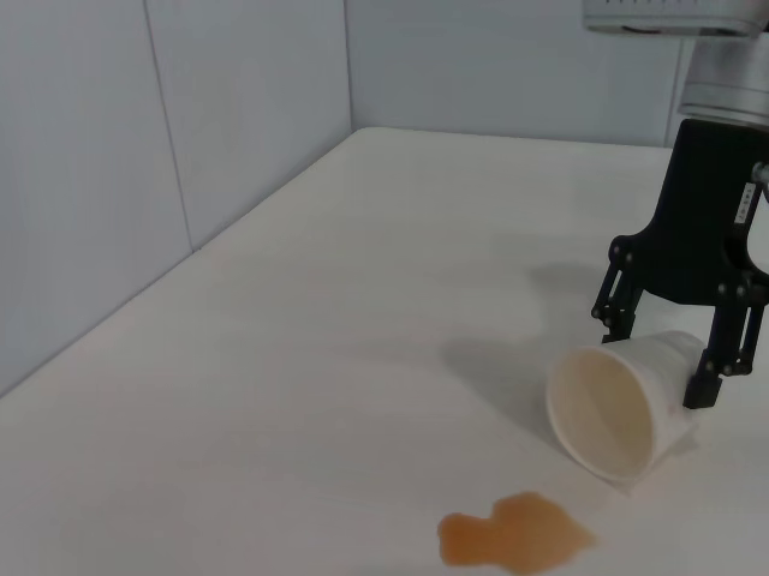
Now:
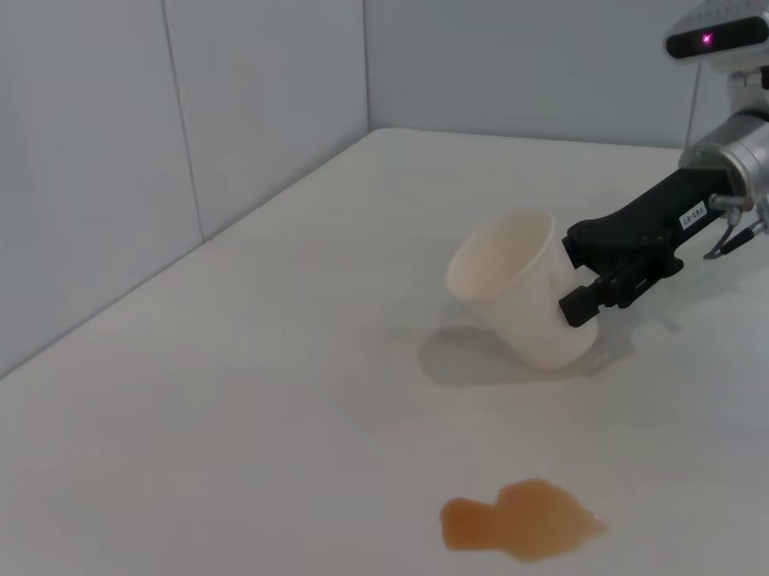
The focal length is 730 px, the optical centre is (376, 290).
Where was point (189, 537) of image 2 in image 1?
[193, 558]
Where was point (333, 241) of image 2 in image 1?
[322, 248]
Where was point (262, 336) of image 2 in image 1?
[256, 349]
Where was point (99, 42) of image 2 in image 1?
[86, 59]
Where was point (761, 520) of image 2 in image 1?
[743, 528]
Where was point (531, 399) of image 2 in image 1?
[521, 410]
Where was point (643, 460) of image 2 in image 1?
[630, 470]
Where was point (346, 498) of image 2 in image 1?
[345, 516]
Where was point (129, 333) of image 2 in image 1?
[123, 348]
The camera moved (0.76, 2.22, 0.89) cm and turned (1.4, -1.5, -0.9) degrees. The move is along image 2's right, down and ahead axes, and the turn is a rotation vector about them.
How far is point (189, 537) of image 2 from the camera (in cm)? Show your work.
In image 1: (193, 558)
Lens distortion: small
Corrected for the turn = (193, 558) rotated by (-1.4, 1.5, 0.9) degrees = (207, 574)
Disparity in y = 574 - 537 = 37 px
Pixels from centre = 574 - 290 = 284 px
Depth = (focal length * move down - pixels from centre * move ahead) / disparity = (730 * 2.22 - 284 * 0.89) / 37 = (1620.6 - 252.76) / 37 = 1367.84 / 37 = 37.0 cm
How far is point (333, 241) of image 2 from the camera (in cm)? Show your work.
In image 1: (322, 248)
Lens distortion: small
Corrected for the turn = (322, 248) rotated by (-1.4, 1.5, 0.9) degrees = (342, 265)
Disparity in y = 265 - 241 = 24 px
Pixels from centre = 265 - 290 = -25 px
Depth = (focal length * move down - pixels from centre * move ahead) / disparity = (730 * 2.22 - (-25) * 0.89) / 24 = (1620.6 - (-22.25)) / 24 = 1642.85 / 24 = 68.5 cm
